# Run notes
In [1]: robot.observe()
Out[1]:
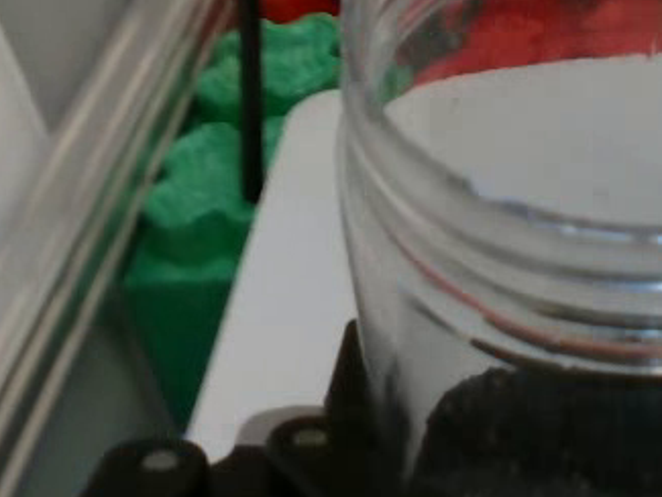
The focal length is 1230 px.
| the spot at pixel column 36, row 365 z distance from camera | 28 inches |
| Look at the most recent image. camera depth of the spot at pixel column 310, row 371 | 24 inches |
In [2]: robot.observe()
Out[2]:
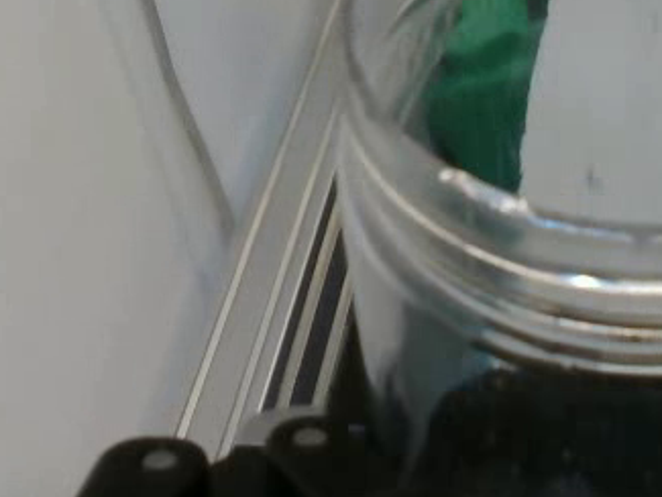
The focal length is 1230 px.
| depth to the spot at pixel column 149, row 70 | 29 inches |
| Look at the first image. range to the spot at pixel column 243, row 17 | 31 inches |
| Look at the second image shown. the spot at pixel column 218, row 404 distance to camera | 25 inches |
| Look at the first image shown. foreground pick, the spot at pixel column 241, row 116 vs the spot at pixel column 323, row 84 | the spot at pixel column 241, row 116 |
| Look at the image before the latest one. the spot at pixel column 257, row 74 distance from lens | 32 inches |
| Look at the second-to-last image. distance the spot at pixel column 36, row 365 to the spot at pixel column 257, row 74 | 9 inches |
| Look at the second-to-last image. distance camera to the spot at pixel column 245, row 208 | 34 inches |
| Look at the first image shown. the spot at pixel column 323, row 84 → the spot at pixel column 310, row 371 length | 16 inches |
